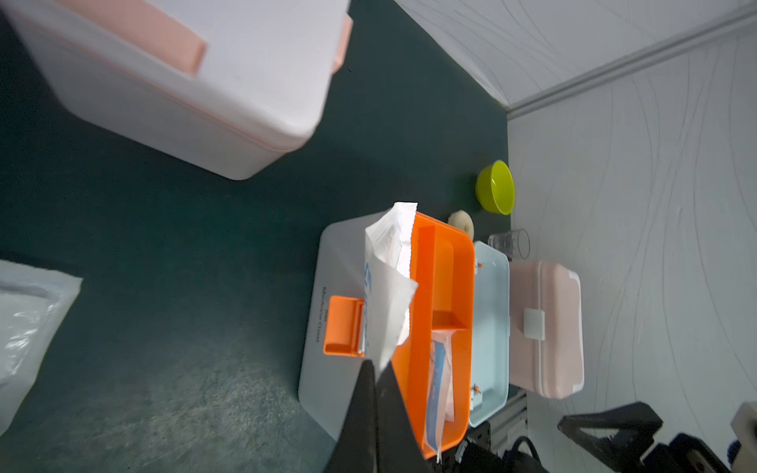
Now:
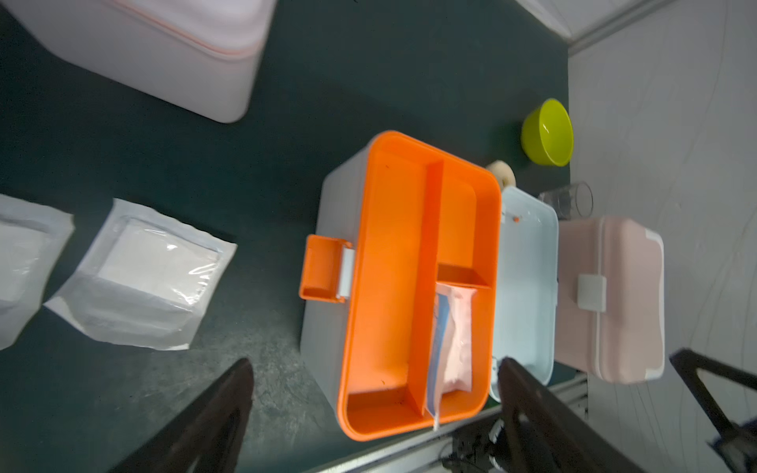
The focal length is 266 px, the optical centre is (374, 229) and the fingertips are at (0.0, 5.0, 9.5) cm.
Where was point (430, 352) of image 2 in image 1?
[428, 392]
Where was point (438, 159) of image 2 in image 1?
[430, 225]
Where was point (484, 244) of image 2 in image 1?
[461, 292]
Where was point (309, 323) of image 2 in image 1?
[307, 368]
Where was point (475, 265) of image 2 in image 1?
[453, 309]
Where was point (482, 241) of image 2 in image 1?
[459, 289]
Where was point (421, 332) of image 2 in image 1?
[419, 374]
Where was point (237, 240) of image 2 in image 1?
[241, 293]
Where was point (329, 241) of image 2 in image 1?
[349, 300]
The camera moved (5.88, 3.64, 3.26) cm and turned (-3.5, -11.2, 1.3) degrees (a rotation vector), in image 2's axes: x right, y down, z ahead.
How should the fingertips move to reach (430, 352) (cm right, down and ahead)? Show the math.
Same point in image 1: (428, 392)
Lens distortion: small
With the camera's turn undone = (428, 392) rotated by (3.5, 11.2, -1.3) degrees = (486, 378)
Shift in x = 486 - 430 = 56 px
Pixels from centre = 486 - 374 = 112 px
Depth = (focal length × move right - pixels from centre × move ahead) / shift = (266 × 5.88 - 112 × 3.26) / 56 = (1564.08 - 365.12) / 56 = 1198.96 / 56 = 21.4 cm
Right of the camera ≈ 4.5 cm
Down from the camera ≈ 9.3 cm
From the fingertips = (right, down, depth) - fingertips = (4.5, 9.3, 21.4) - (0.0, 5.0, 9.5) = (4.5, 4.3, 11.9) cm
Between the fingers? no
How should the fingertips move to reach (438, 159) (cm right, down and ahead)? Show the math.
Same point in image 1: (430, 225)
Lens distortion: small
With the camera's turn undone = (430, 225) rotated by (3.5, 11.2, -1.3) degrees = (487, 206)
Shift in x = 487 - 438 = 49 px
Pixels from centre = 487 - 374 = 113 px
Depth = (focal length × move right - pixels from centre × move ahead) / shift = (266 × 5.88 - 113 × 3.26) / 49 = (1564.08 - 368.38) / 49 = 1195.7 / 49 = 24.4 cm
Right of the camera ≈ 5.8 cm
Down from the camera ≈ -6.0 cm
From the fingertips = (right, down, depth) - fingertips = (5.8, -6.0, 24.4) - (0.0, 5.0, 9.5) = (5.8, -11.0, 14.9) cm
Between the fingers? no
